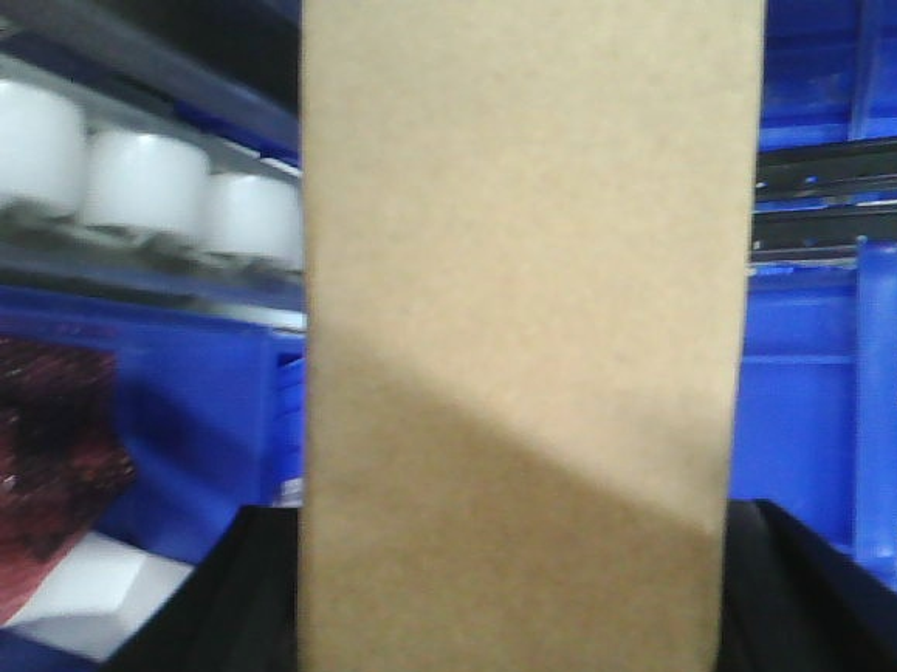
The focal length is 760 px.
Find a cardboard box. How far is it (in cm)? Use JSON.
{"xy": [527, 389], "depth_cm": 8.1}
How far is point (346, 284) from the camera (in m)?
0.08
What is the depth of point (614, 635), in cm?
8.5
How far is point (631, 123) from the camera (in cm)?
7.7
